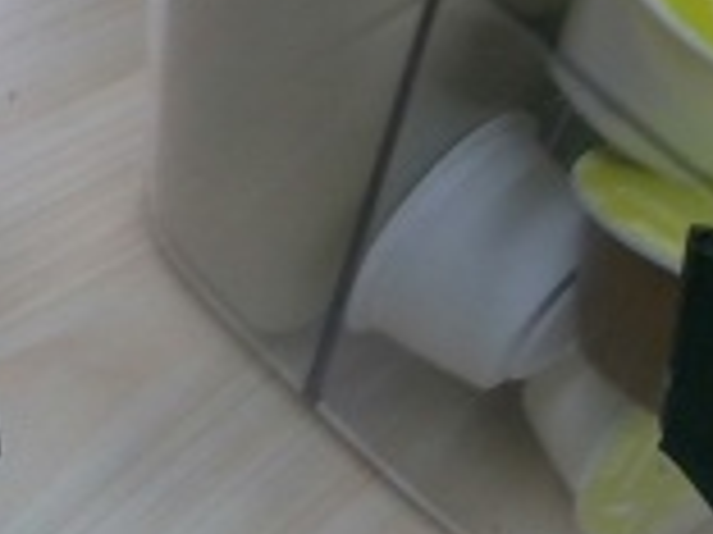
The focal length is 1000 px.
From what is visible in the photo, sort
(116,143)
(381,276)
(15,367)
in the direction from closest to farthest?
(381,276) → (15,367) → (116,143)

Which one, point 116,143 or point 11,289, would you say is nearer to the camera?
point 11,289

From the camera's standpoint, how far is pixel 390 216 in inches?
7.43

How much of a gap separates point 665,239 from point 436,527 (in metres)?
0.094

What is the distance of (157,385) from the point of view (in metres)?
0.222

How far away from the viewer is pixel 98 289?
0.233m

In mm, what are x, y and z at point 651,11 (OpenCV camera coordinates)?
(40, -35, 141)

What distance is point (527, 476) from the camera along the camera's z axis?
22.5 cm

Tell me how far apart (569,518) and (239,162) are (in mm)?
104

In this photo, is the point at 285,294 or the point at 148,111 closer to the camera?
the point at 285,294

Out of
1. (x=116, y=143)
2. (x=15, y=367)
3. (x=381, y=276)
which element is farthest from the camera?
(x=116, y=143)

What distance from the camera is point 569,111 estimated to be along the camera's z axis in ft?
0.554

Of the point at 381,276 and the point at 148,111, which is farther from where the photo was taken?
the point at 148,111

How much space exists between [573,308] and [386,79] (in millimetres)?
51

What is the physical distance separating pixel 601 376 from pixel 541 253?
0.025 metres

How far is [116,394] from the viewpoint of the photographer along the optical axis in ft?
0.714

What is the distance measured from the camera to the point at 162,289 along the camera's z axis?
0.779ft

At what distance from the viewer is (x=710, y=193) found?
0.156m

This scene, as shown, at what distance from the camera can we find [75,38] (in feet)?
0.934

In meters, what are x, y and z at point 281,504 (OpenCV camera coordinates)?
(-0.017, 0.050, 0.211)

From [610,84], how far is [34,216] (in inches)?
5.83

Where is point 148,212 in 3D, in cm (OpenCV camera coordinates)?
(-5.3, -1.4, 24.7)

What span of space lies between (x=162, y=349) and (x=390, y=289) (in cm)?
6.4
